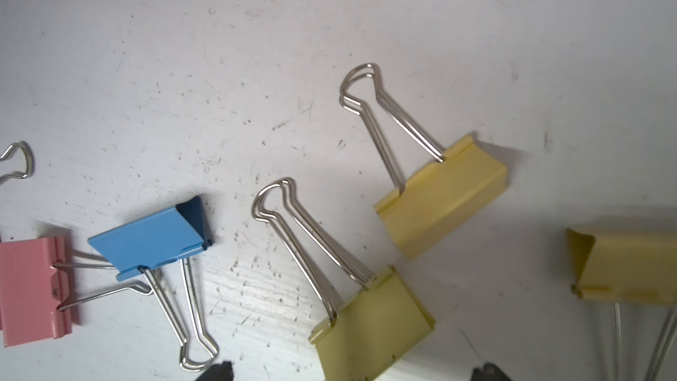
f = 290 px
Which way, right or left, would the blue clip near (166, 236) travel in the picture if someone kicked it straight at the yellow clip near (434, 201)? right
If this image had been mistakenly mirrored left-to-right, on which side of the blue clip near (166, 236) would the yellow clip near (434, 201) appear, right or left? left
